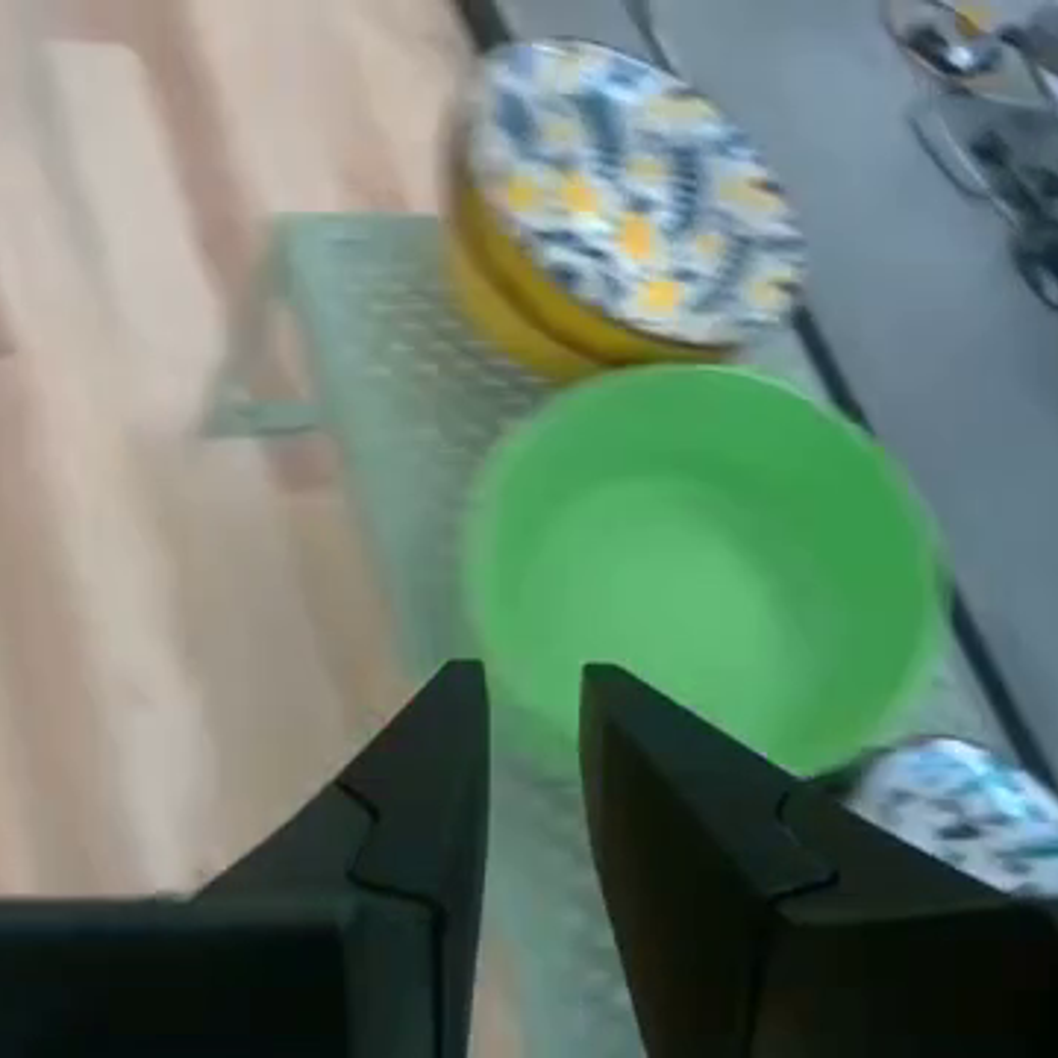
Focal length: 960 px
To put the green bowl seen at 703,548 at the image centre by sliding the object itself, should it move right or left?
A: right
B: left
B
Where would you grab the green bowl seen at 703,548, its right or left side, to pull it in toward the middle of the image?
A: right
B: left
B
